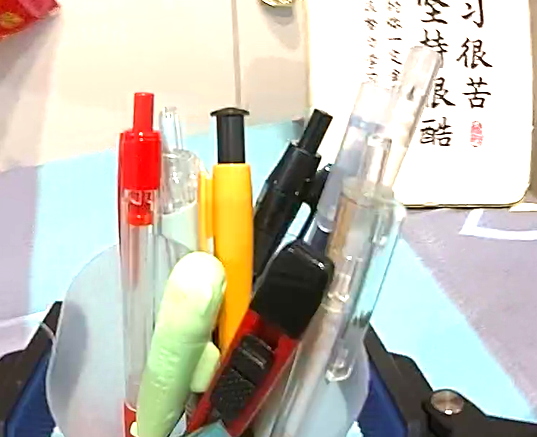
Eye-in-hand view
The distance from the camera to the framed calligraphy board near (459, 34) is 30.5 cm.
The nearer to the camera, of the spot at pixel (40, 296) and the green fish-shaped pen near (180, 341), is the green fish-shaped pen near (180, 341).
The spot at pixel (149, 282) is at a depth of 9.8 cm.
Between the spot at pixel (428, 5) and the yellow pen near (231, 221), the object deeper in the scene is the spot at pixel (428, 5).
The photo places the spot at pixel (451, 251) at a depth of 30.0 cm.
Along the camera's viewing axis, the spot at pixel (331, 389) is 9.7 cm out.
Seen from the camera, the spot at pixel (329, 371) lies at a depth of 9.6 cm.
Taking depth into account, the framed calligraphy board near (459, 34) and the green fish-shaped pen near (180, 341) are 31.9 cm apart.
